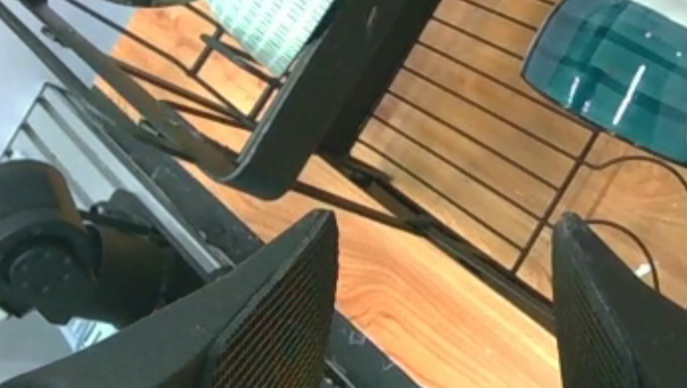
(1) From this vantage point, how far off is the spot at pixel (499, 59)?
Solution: 507 mm.
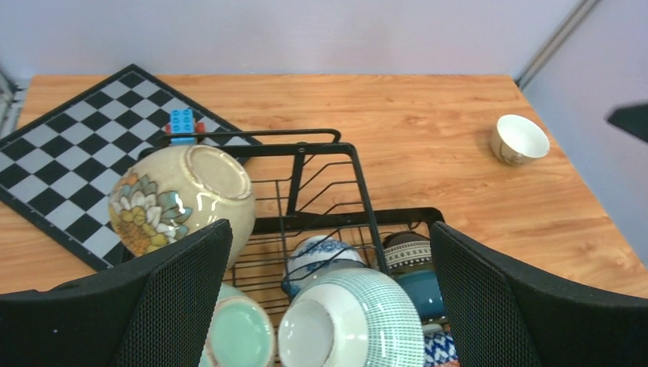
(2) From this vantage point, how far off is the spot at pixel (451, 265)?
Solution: 123 mm.
